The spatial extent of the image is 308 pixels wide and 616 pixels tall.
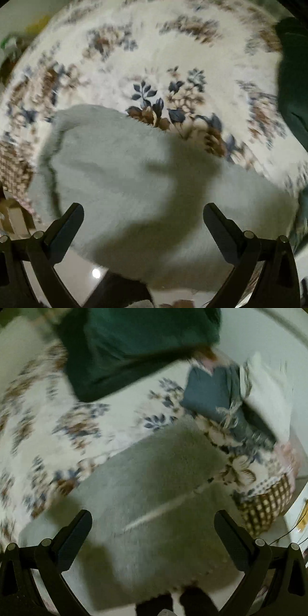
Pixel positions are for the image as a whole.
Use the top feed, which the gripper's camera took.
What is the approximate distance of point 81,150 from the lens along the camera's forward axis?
0.323 meters

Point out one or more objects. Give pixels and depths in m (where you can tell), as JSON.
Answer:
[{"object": "white floral cover", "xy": [165, 59], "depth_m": 0.337}, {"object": "green garment", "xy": [302, 83]}]

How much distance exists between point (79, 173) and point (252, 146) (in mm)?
454

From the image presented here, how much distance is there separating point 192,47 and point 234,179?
0.393 metres

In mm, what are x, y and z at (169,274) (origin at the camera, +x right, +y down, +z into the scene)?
(50, 325, 289)

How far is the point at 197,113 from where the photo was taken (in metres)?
0.328

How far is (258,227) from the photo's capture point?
29.4 cm

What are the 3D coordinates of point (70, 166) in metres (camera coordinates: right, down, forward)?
(-0.209, 0.031, 0.318)

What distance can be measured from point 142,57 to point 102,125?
0.225 metres

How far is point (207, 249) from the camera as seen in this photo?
0.295m

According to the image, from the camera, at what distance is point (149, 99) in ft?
1.086

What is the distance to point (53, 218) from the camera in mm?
268

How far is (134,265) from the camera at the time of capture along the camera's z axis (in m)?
0.294

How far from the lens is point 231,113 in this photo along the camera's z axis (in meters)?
0.327

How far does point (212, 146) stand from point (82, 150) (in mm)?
314
